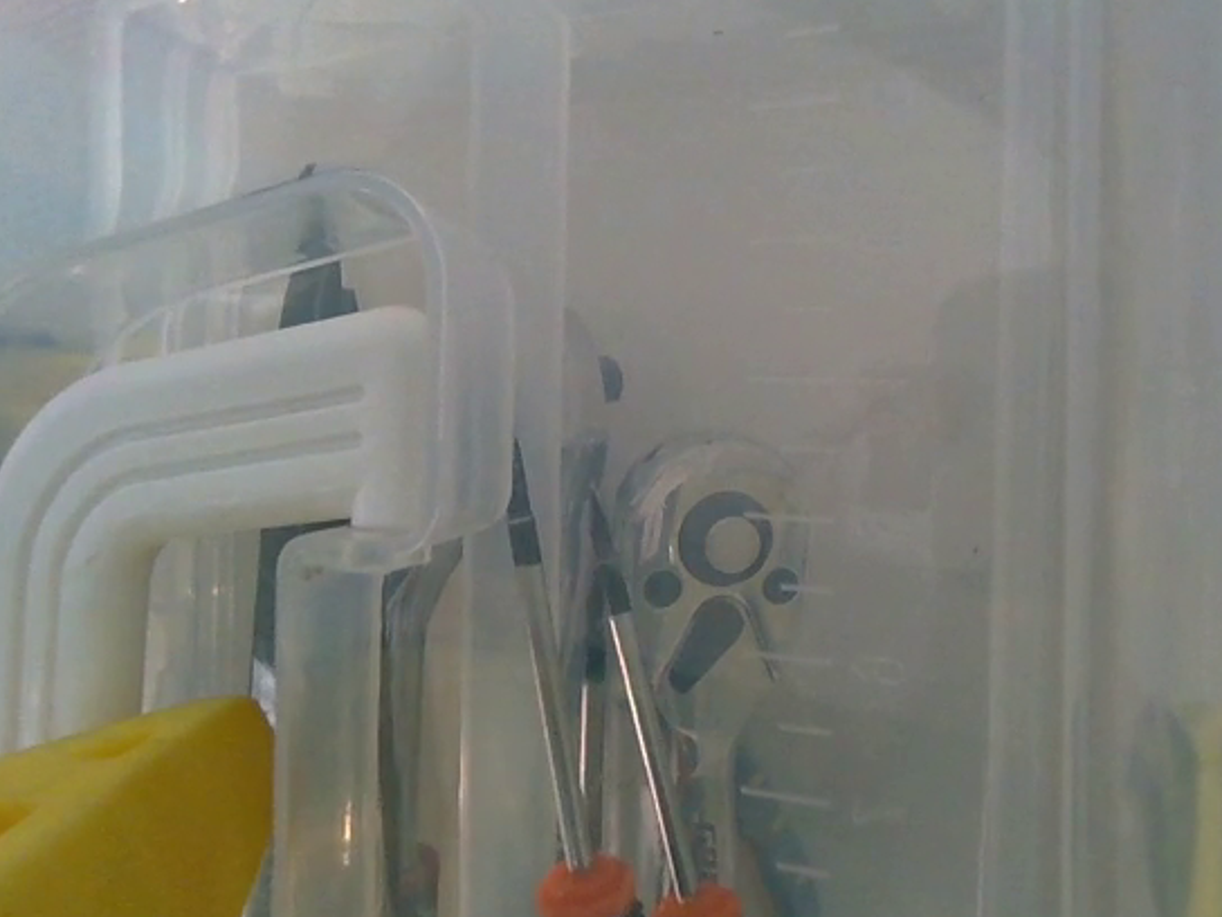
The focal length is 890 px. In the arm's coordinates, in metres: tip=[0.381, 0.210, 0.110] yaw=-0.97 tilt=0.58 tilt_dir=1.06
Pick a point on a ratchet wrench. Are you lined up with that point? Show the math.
Ratchet wrench: pixel (722, 547)
Spot straight below the gripper: (827, 618)
Offset right in the image: about -0.019 m
Offset up in the image: about 0.014 m
Image right, in the arm's axes = (cos(yaw), sin(yaw)) = (cos(-0.97), sin(-0.97)) = (0.565, -0.825)
Image up, in the arm's axes = (-sin(yaw), cos(yaw)) = (0.825, 0.565)
Move = offset right * image right + offset up * image up = -0.019 * (0.565, -0.825) + 0.014 * (0.825, 0.565) = (0.001, 0.024) m
Target = tip + move = (0.381, 0.210) + (0.001, 0.024) = (0.382, 0.234) m
Length of the move = sqrt(0.001^2 + 0.024^2) = 0.024 m
Lined up (within 0.02 m)? 0.024 >= 0.02, so no
